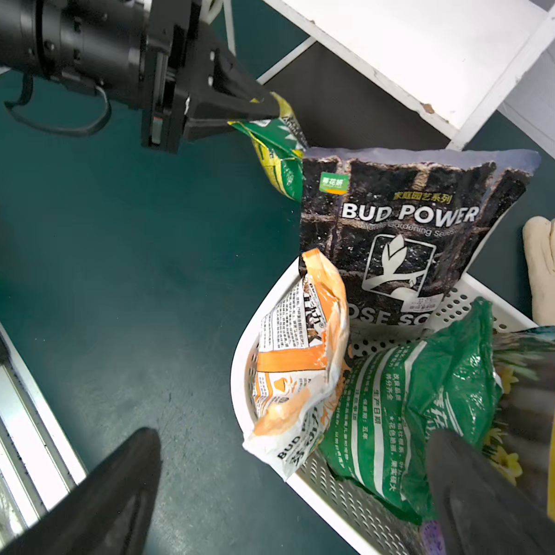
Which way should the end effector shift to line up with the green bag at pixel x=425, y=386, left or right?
right
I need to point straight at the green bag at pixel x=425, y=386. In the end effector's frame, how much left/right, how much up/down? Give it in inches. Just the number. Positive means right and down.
[3.6, 2.7]
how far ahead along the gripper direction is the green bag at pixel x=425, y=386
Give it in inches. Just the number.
3.7
